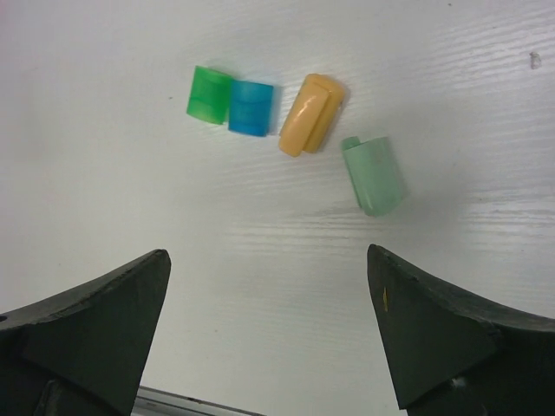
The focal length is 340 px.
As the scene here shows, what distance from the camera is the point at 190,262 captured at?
27.3 centimetres

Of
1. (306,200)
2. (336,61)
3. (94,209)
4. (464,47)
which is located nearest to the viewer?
(464,47)

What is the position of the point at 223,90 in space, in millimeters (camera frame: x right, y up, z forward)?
(-34, 73, 208)

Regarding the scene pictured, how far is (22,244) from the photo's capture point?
37.6 centimetres

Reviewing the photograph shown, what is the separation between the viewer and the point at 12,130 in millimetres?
326

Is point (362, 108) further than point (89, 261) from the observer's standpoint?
No

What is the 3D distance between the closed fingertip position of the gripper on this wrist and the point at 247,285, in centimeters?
11.3

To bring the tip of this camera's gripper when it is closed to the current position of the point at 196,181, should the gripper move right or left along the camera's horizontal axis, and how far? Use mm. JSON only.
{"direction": "left", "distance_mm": 55}

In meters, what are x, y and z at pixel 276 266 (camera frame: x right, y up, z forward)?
(-0.002, -0.039, 0.239)

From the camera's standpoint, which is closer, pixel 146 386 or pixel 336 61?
pixel 336 61

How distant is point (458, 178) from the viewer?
17.5cm

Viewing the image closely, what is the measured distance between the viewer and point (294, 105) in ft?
0.611

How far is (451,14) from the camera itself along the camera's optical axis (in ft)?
0.516

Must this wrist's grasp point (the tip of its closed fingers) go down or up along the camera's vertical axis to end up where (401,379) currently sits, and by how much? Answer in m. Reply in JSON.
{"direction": "down", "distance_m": 0.034}

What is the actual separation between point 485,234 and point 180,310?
9.30 inches

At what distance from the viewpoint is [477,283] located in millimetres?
186

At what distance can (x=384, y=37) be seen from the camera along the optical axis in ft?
0.563

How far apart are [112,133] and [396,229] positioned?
0.225 metres

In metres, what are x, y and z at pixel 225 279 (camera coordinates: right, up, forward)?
(-0.041, -0.053, 0.262)

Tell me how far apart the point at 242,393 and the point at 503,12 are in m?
0.310

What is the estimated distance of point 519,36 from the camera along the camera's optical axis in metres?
0.149

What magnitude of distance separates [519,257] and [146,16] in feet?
0.881

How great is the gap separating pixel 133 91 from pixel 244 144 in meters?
0.100

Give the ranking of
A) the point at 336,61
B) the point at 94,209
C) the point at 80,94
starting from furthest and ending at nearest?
the point at 94,209 → the point at 80,94 → the point at 336,61

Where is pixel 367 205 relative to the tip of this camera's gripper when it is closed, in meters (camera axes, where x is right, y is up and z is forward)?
(0.051, 0.022, 0.031)

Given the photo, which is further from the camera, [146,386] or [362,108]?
[146,386]

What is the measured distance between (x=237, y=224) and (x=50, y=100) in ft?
0.664
